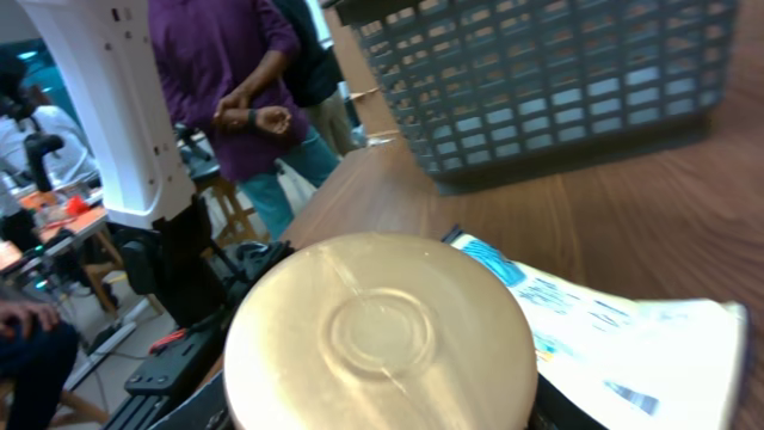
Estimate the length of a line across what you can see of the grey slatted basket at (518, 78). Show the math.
Real span ≈ 35.6 cm
Edge pixels: (384, 92), (722, 92)
Span in the image = 722 - 384 = 338 px
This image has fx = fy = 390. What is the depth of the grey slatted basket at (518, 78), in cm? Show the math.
Depth = focal length · real span / span in the image = 390 · 35.6 / 338 = 41.1 cm
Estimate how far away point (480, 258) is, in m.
0.32
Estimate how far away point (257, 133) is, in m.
1.48
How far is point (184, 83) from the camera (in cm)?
147.0
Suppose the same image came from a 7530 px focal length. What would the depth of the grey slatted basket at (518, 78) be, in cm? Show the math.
Depth = focal length · real span / span in the image = 7530 · 35.6 / 338 = 793.1 cm
